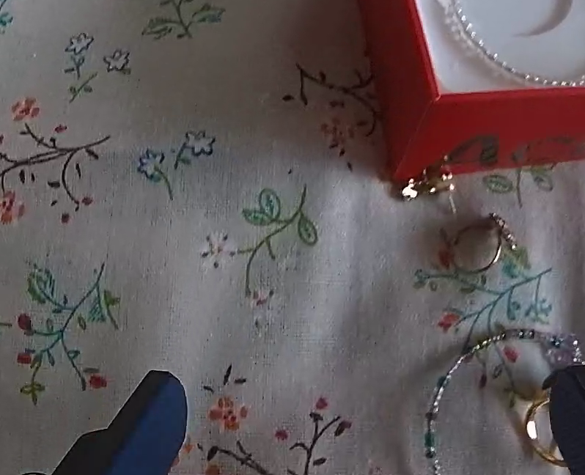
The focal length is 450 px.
From the camera, how far is the spot at (181, 316)? No need to be exact. Spell it out.
Fifteen centimetres.
Is the spot at (155, 417) or is the spot at (258, 300) the farther one from the camera?
The spot at (258, 300).
What's the distance from my viewpoint to the spot at (546, 451)? No need to be exact. Spell it out.
Fourteen centimetres.
